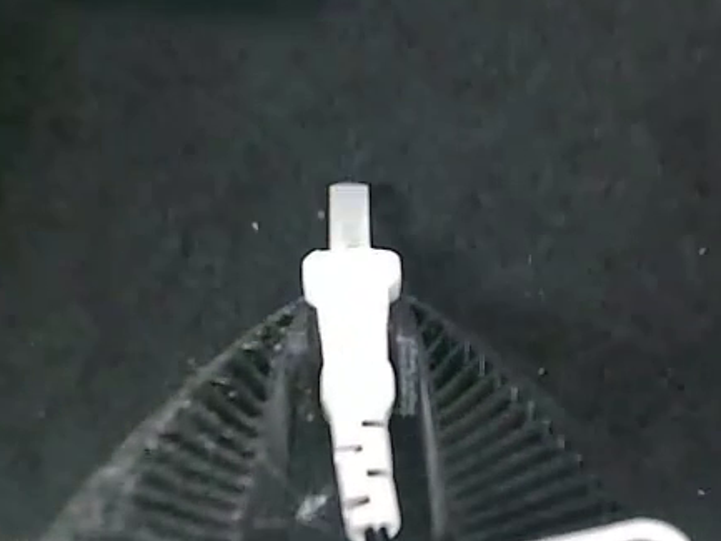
Seen from the camera, pixel <72, 310> lies at a depth of 13 centimeters.
The nearer to the camera, of pixel <716, 501> and the slim white two-prong plug seen at <352, 337>, is the slim white two-prong plug seen at <352, 337>.
In camera coordinates, pixel <22, 42> has a depth of 12 centimeters.
In this image, the depth of pixel <680, 228> is roughly 13 centimeters.
Pixel <40, 370> has a depth from the camera of 13 centimeters.
